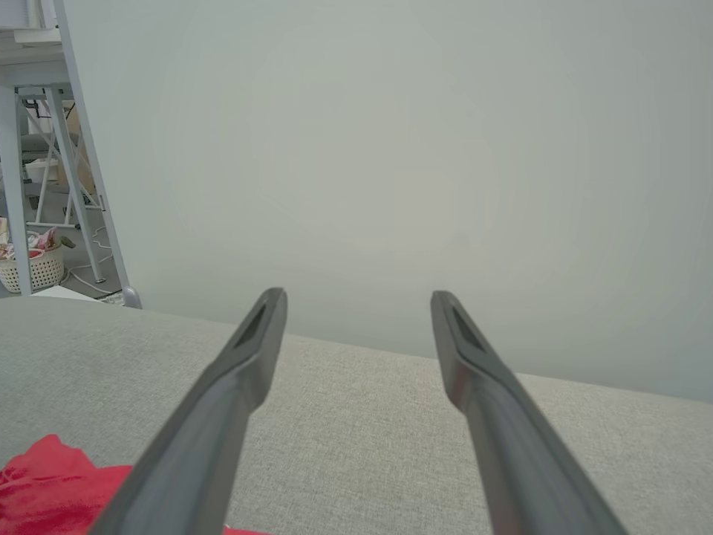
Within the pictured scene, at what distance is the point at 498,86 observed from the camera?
456 millimetres

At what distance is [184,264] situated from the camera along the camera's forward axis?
0.740 meters

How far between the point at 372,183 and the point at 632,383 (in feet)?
1.589

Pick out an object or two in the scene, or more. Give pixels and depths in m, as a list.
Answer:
- garment (28, 490): 0.186 m

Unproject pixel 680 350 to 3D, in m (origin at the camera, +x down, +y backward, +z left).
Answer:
(0.115, -0.505, -0.448)

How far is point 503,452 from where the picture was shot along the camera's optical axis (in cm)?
6.5

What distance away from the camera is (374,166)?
53.8cm

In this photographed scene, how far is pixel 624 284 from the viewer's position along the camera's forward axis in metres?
0.496

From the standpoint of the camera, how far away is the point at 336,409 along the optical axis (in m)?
0.330

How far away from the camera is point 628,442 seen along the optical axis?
31.4 centimetres

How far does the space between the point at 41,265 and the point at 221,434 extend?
1673 millimetres

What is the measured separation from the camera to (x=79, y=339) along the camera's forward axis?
1.379ft

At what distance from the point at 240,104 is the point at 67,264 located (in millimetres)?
1496

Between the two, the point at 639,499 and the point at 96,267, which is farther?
the point at 96,267

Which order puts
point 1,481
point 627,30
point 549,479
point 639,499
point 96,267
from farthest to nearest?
point 96,267, point 627,30, point 639,499, point 1,481, point 549,479

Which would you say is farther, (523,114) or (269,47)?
(269,47)

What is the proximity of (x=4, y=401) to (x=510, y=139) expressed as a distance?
622 mm

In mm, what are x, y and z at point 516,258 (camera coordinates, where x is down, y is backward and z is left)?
(-12, -525, -226)
